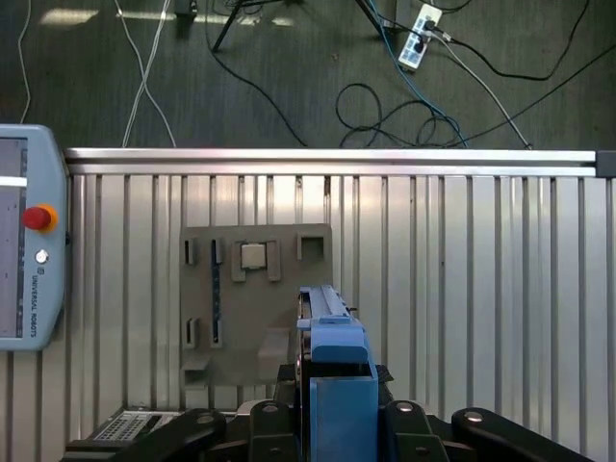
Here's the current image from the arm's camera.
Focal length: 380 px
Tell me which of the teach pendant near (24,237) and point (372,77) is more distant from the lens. point (372,77)
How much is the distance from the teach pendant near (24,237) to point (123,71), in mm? 1115
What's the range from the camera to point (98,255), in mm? 532
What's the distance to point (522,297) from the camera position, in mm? 533
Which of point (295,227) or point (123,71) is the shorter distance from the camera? point (295,227)
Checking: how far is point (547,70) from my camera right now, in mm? 1406
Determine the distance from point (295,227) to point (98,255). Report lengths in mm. 278
